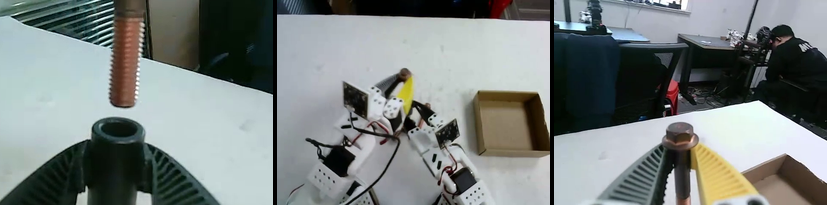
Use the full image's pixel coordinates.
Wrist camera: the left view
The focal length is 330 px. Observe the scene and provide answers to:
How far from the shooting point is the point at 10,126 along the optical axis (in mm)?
414

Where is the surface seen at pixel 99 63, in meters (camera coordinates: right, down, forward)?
(-0.069, -0.071, 0.598)

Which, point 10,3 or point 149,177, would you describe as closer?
point 149,177

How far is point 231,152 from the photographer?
0.391 meters

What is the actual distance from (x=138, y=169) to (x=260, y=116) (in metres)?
0.382

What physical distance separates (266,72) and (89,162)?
24.44 inches

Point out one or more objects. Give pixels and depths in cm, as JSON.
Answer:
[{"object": "sleeve", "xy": [115, 173], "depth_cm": 12.2}]

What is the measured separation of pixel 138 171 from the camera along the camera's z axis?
126 mm

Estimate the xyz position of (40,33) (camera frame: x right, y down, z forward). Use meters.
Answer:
(-0.214, -0.153, 0.720)

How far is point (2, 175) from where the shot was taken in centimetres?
33.4

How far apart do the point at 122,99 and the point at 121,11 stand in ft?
0.099

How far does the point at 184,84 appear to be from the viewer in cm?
54.4

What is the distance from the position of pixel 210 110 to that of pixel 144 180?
14.46 inches

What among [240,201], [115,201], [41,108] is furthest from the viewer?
[41,108]

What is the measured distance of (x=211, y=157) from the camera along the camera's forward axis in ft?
1.247

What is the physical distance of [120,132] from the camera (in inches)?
5.22

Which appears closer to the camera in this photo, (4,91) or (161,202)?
(161,202)

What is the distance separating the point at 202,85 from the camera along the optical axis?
1.775 ft
